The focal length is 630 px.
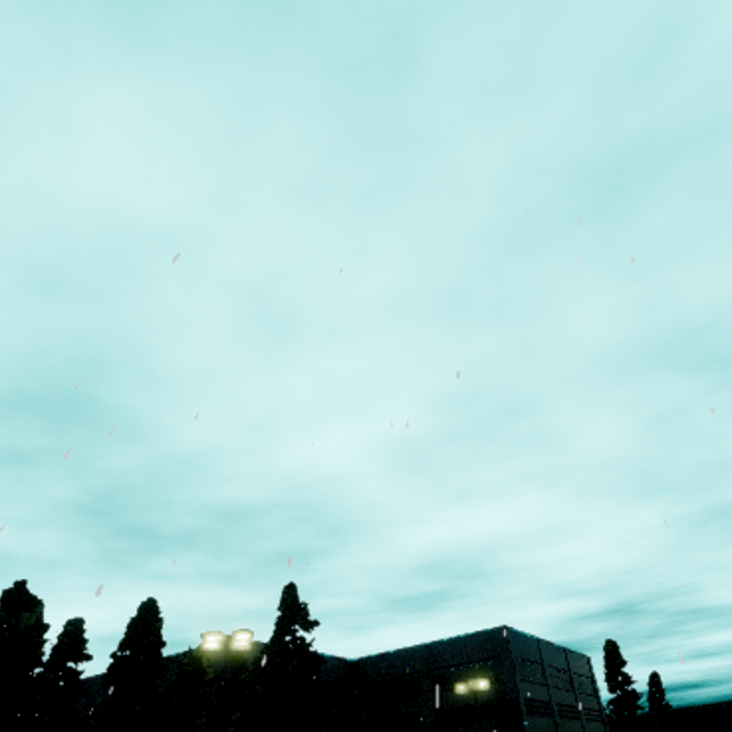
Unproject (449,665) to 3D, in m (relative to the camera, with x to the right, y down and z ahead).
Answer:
(7.35, 27.58, 54.55)

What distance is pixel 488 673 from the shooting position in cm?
5250

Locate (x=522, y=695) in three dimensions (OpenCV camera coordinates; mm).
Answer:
(13085, 28532, 51292)

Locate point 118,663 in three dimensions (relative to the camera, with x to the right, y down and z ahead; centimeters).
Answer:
(-1502, 1869, 3741)

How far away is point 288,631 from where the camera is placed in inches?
1376

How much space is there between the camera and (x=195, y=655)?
43.9 metres

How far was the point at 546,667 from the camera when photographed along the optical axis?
57.8 m

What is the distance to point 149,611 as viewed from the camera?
39608 mm

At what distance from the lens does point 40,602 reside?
1554 inches

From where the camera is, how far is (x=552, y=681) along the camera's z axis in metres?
58.6

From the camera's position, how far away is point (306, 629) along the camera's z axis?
1402 inches

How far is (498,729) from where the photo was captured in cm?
4987
